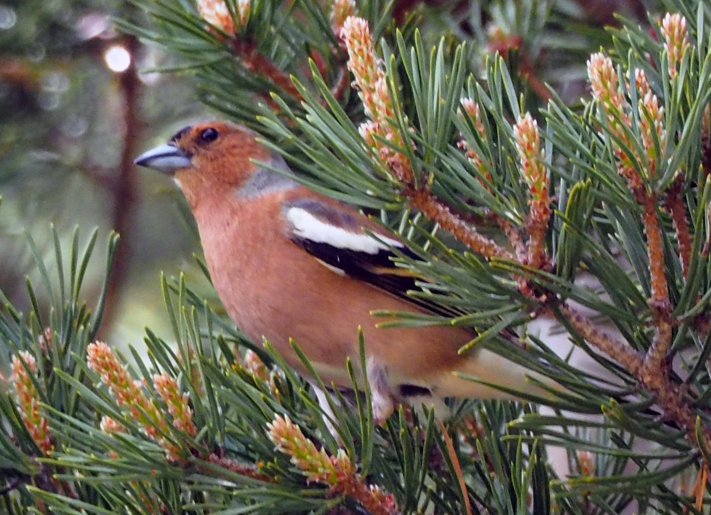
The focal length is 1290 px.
| sensor-to-bird distance | 30 cm |
